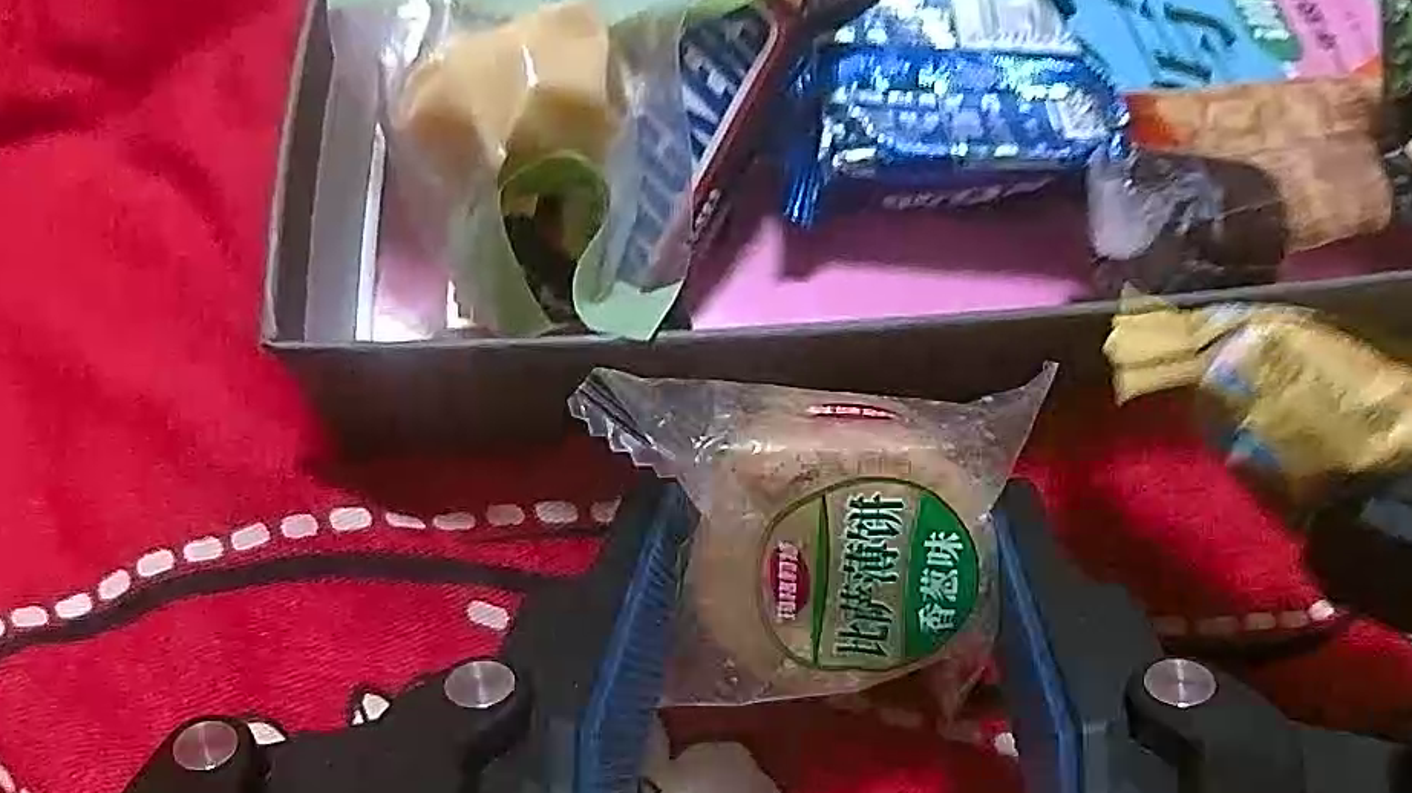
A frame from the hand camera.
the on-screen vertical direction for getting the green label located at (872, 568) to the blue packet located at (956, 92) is up
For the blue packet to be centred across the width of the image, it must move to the left.
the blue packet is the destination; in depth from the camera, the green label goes farther
